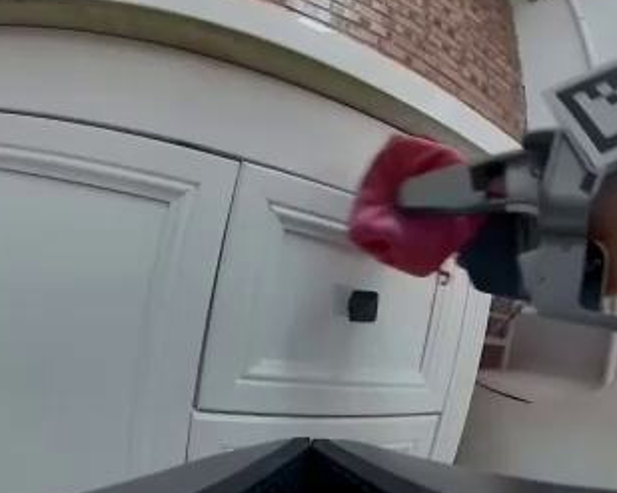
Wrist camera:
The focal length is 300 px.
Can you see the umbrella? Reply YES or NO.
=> NO
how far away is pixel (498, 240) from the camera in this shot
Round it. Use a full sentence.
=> Pixel (498, 240) sits 21cm from the camera.
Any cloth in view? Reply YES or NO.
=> YES
